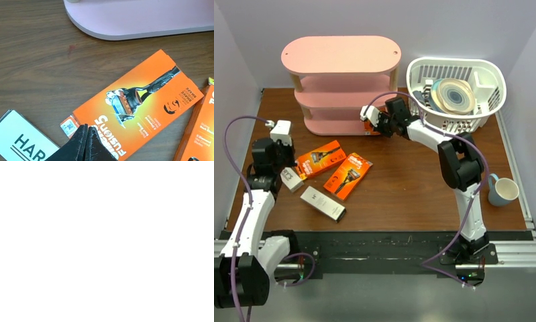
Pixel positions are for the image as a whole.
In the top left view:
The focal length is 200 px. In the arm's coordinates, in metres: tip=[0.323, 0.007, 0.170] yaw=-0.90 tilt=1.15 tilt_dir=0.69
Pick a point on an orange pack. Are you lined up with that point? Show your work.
Orange pack: pixel (136, 103)
Going straight down, the gripper lands at: (95, 145)
Error right in the picture ≈ 0.061 m
Error up in the picture ≈ 0.059 m
Picture right, in the arm's axes = (cos(yaw), sin(yaw)) = (cos(-0.90), sin(-0.90)) = (0.622, -0.783)
Picture up, in the arm's axes = (-sin(yaw), cos(yaw)) = (0.783, 0.622)
Move = error right * picture right + error up * picture up = 0.061 * (0.622, -0.783) + 0.059 * (0.783, 0.622) = (0.084, -0.011) m
New position = tip + move = (0.323, 0.007) + (0.084, -0.011) = (0.407, -0.004) m
Distance to move = sqrt(0.084^2 + (-0.011)^2) = 0.085 m
Lined up (within 0.02 m)? 0.085 >= 0.02, so no
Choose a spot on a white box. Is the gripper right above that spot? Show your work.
White box: pixel (20, 138)
Going straight down, the gripper lands at: (95, 145)
Error right in the picture ≈ -0.101 m
Error up in the picture ≈ 0.006 m
Picture right, in the arm's axes = (cos(yaw), sin(yaw)) = (cos(-0.90), sin(-0.90)) = (0.622, -0.783)
Picture up, in the arm's axes = (-sin(yaw), cos(yaw)) = (0.783, 0.622)
Move = error right * picture right + error up * picture up = -0.101 * (0.622, -0.783) + 0.006 * (0.783, 0.622) = (-0.058, 0.083) m
New position = tip + move = (0.323, 0.007) + (-0.058, 0.083) = (0.265, 0.090) m
Distance to move = sqrt((-0.058)^2 + 0.083^2) = 0.101 m
Lined up (within 0.02 m)? 0.101 >= 0.02, so no
